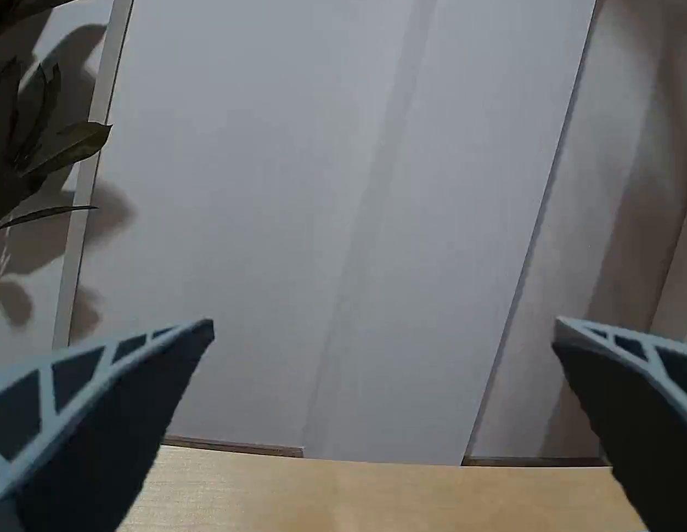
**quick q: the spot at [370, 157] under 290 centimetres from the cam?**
yes

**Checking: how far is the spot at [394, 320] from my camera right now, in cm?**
163.3

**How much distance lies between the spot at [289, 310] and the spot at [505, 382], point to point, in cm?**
87.7

